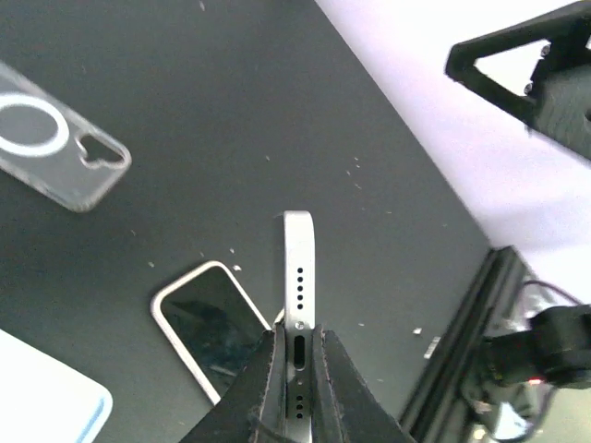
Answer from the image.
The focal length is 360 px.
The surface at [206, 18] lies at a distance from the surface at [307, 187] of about 277 millimetres.
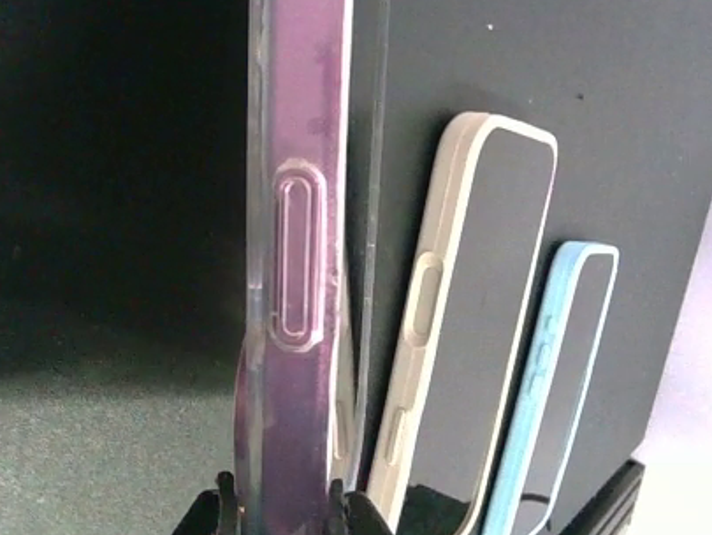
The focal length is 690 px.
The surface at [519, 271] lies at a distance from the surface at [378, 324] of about 75 millimetres.
